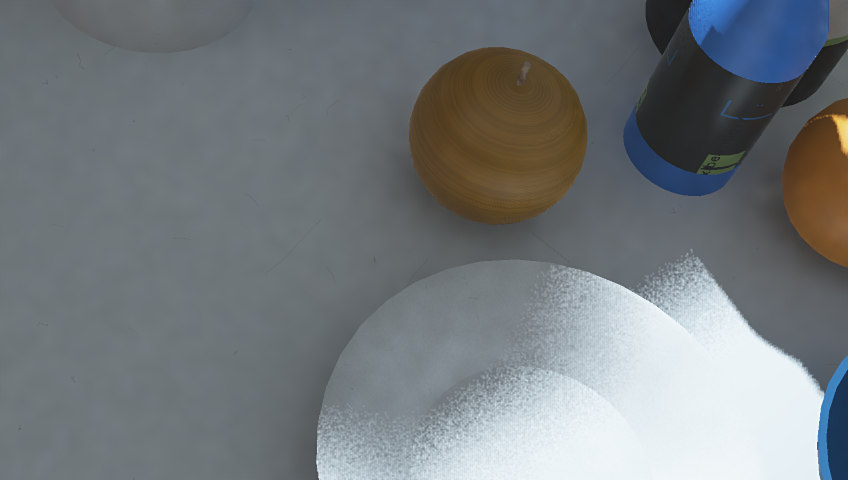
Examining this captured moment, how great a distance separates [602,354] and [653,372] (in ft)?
0.061

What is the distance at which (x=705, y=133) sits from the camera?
18.22 inches

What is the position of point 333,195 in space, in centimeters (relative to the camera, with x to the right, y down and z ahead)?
(-3.4, -1.7, 45.9)

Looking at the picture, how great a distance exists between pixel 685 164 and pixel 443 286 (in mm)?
120

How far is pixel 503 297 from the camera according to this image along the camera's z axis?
0.431m

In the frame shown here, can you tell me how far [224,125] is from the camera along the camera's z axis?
18.37 inches

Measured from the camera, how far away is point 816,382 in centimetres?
45.8

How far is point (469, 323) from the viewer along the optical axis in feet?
1.399

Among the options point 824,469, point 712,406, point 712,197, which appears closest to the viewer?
point 824,469

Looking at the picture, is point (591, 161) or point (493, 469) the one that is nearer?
point (493, 469)

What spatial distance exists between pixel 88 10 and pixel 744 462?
0.952 feet

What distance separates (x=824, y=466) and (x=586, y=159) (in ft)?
0.517

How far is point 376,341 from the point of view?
1.336ft

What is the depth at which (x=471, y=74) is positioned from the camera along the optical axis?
1.409 feet

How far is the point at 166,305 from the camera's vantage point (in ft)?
1.378

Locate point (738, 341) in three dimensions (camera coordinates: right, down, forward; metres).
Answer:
(0.118, 0.038, 0.461)

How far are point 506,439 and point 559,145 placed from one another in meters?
0.103

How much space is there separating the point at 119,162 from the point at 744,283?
0.242m

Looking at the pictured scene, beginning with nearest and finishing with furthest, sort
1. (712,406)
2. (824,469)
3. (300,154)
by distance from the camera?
(824,469) < (712,406) < (300,154)

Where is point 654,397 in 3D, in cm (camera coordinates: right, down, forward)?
(8.1, 5.5, 42.8)

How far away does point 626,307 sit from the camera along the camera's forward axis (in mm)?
435

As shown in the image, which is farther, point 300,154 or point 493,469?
point 300,154

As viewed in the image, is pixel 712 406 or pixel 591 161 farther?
pixel 591 161
